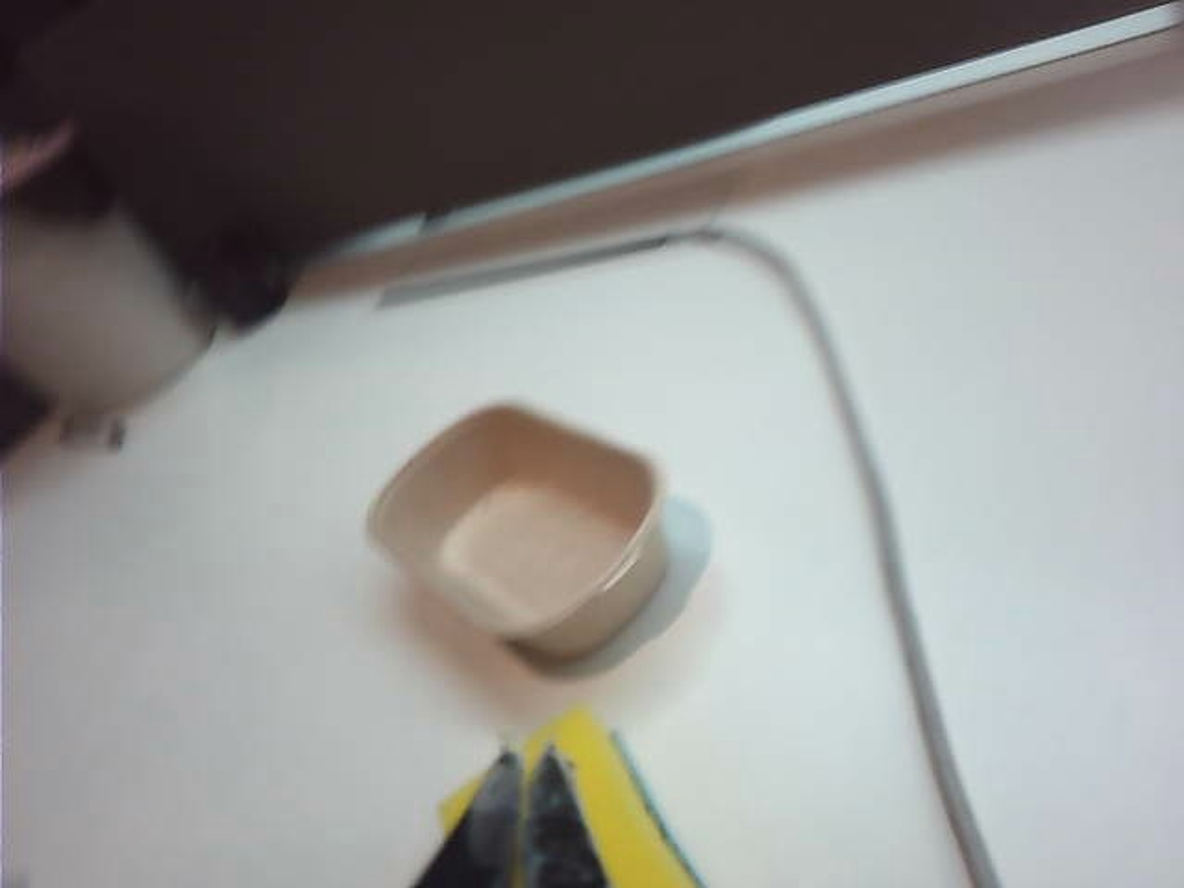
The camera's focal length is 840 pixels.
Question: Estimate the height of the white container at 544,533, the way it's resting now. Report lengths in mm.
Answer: around 45 millimeters

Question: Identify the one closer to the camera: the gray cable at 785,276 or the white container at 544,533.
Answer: the white container

